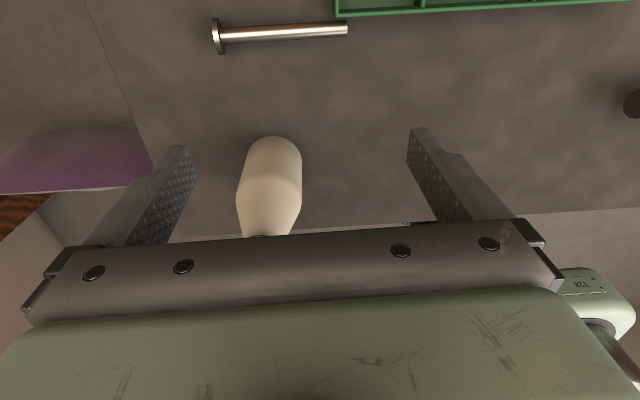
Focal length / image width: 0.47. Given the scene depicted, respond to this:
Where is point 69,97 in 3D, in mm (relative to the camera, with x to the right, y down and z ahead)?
(-830, -339, 1030)

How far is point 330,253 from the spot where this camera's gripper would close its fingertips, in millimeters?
97

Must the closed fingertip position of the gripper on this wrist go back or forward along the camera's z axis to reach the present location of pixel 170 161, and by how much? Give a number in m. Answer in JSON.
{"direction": "back", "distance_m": 0.020}

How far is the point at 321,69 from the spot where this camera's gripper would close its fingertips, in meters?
0.145

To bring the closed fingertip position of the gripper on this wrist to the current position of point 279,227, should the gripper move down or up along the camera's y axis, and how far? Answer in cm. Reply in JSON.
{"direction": "down", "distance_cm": 4.4}

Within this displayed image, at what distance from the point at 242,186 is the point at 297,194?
0.045m

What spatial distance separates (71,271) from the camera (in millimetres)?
73

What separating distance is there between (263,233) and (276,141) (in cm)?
11.4

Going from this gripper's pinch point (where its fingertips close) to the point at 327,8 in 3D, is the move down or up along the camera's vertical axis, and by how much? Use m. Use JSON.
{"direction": "up", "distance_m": 0.128}

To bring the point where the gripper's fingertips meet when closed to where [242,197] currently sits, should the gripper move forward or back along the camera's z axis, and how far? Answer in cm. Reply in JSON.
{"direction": "forward", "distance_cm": 8.2}

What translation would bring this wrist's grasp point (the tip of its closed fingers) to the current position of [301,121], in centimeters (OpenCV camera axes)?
(-0.8, -5.2, 14.0)

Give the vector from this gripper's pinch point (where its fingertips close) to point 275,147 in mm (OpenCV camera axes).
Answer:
(-31, -24, 125)

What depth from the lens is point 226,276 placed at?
0.069 meters

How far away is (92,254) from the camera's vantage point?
7.7 centimetres

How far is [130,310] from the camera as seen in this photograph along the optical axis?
0.064m

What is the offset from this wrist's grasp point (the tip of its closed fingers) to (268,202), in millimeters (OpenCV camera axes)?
(-29, 26, 70)

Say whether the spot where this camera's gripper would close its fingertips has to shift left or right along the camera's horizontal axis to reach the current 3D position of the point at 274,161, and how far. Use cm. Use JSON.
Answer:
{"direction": "left", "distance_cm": 2.9}

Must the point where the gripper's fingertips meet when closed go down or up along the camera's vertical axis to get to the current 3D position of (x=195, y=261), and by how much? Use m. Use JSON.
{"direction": "down", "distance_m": 0.039}

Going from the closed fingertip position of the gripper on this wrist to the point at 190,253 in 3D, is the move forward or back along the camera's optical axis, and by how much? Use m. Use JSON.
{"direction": "back", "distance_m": 0.086}

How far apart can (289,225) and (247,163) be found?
7.8 cm
